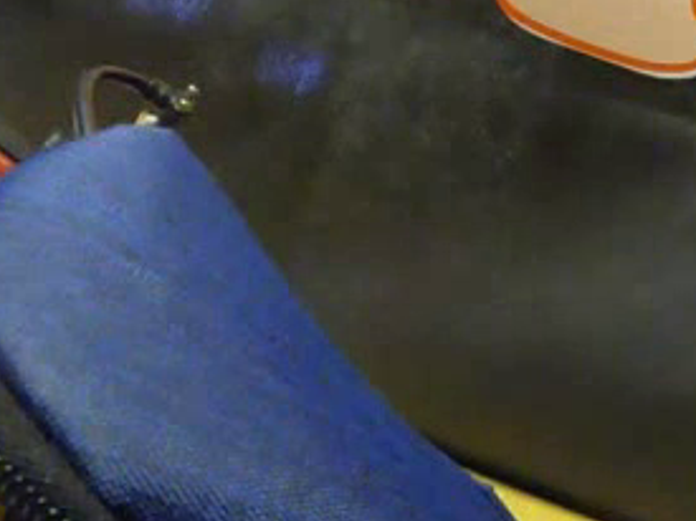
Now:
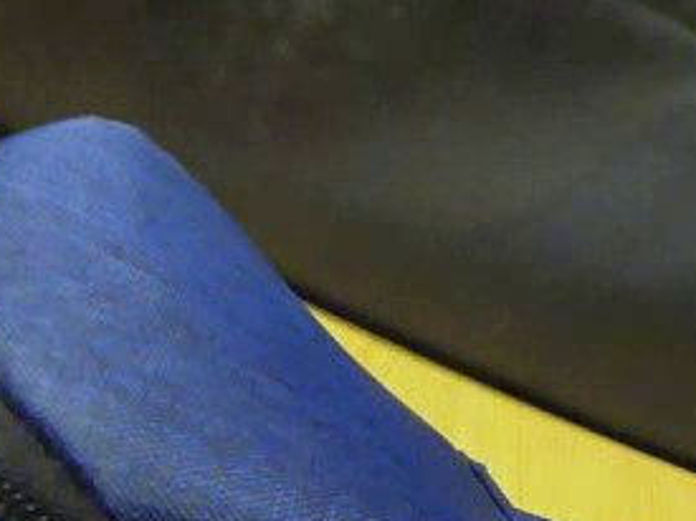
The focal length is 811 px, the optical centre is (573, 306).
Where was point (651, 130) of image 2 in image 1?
[686, 232]
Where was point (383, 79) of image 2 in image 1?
[420, 203]
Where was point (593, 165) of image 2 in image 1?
[633, 273]
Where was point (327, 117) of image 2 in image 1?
[371, 243]
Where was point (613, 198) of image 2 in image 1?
[657, 304]
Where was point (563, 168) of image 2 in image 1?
[603, 278]
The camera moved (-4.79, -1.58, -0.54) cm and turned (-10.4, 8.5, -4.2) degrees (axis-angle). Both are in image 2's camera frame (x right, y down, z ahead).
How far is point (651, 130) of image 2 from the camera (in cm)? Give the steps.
Match in image 1: (686, 232)
Lens distortion: too large to triangulate
Depth ≈ 52.2 cm
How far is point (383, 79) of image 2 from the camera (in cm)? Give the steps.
Match in image 1: (420, 203)
Lens distortion: too large to triangulate
Depth ≈ 49.8 cm
